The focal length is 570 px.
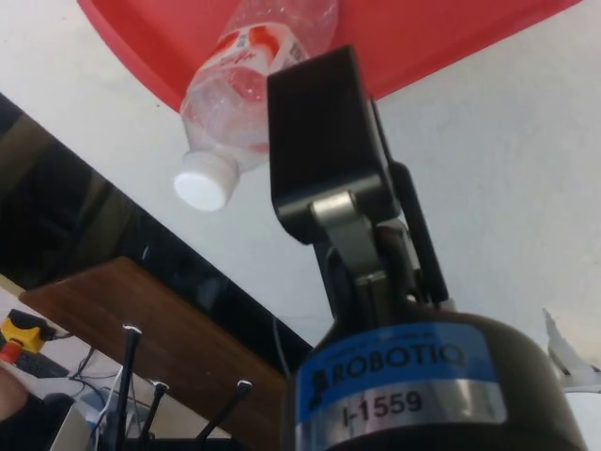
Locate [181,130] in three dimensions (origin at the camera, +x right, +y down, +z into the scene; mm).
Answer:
(-128, -113, 609)

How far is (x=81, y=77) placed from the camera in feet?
1.925

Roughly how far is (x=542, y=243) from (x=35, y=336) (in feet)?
3.515

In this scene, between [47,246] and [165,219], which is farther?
[47,246]

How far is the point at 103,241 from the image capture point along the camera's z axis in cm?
152.5

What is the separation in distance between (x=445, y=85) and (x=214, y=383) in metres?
0.928

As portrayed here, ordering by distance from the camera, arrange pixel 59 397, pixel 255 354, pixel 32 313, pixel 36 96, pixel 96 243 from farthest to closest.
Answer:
pixel 59 397
pixel 96 243
pixel 32 313
pixel 255 354
pixel 36 96

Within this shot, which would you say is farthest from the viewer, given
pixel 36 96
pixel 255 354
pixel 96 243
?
pixel 96 243

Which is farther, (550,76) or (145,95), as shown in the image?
(145,95)

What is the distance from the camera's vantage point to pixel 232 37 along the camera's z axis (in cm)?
36.8

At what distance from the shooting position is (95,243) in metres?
1.516

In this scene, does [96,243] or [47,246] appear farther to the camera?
[47,246]

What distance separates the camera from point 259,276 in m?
0.795

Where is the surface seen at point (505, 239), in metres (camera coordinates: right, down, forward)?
(0.217, 0.003, 0.613)

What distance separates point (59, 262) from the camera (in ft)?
4.851

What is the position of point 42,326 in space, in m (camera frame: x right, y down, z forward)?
(-0.572, 0.199, 1.271)

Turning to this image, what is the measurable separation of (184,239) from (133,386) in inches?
31.69

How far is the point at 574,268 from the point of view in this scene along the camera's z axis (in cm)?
62.1

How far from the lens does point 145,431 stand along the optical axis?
48.51 inches

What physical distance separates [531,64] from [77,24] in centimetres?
40.2

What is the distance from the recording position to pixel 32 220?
5.469 feet

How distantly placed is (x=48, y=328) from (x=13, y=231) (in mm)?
452

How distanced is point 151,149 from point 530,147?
39.6 cm
